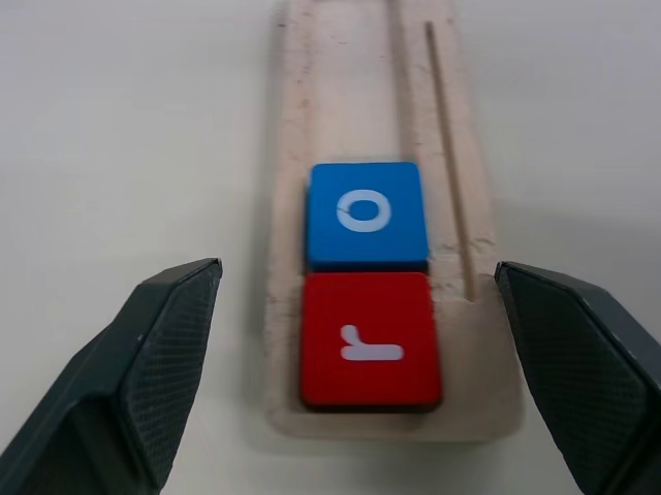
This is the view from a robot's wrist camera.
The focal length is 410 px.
Is the surface at column 427, row 30 at less than 30cm from the camera? (Y/N)
Y
Depth check: which is nearer the camera, the surface at column 416, row 30 or the surface at column 352, row 402?
The surface at column 352, row 402
Tell me which of the surface at column 158, row 457 and the surface at column 483, row 343 is more distant from the lens.
The surface at column 483, row 343
